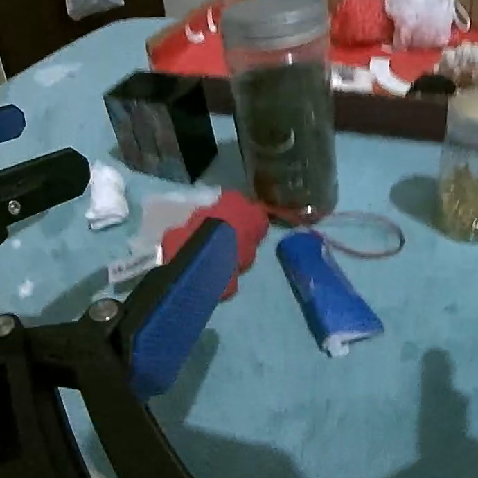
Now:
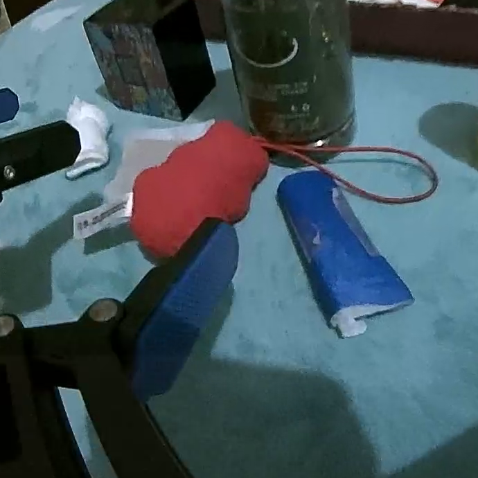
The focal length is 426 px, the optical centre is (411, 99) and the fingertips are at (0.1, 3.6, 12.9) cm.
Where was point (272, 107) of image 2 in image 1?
[272, 179]
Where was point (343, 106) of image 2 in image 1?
[329, 180]
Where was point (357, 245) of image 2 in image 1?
[342, 288]
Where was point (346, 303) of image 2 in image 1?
[334, 331]
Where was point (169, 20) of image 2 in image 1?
[182, 99]
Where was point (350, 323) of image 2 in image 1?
[337, 346]
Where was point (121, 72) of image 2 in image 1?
[137, 141]
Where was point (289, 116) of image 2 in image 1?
[285, 187]
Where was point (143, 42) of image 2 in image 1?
[159, 118]
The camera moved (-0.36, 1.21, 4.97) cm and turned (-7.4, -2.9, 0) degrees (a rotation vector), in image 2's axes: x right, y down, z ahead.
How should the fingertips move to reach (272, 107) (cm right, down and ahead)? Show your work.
Match in image 1: (272, 179)
Lens distortion: too large to triangulate
Depth by eye ~ 17.8 cm
Right of the camera ~ -6.0 cm
Down from the camera ~ 0.4 cm
From the fingertips = (right, down, depth) - fingertips = (-6.0, 0.4, 17.8) - (0.1, 3.6, 12.9) = (-6.1, -3.2, 4.9) cm
Between the fingers? no
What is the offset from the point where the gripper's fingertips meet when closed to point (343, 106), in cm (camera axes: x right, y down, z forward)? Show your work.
Match in image 1: (329, 180)
Lens distortion: too large to triangulate
Depth by eye ~ 19.8 cm
Right of the camera = (x - centre x) * depth / focal length = (343 - 411) * 19.8 / 426 = -3.2 cm
Down from the camera = (y - centre y) * depth / focal length = (106 - 99) * 19.8 / 426 = 0.3 cm
From the fingertips = (right, down, depth) - fingertips = (-3.2, 0.3, 19.8) - (0.1, 3.6, 12.9) = (-3.3, -3.3, 6.9) cm
Between the fingers? no
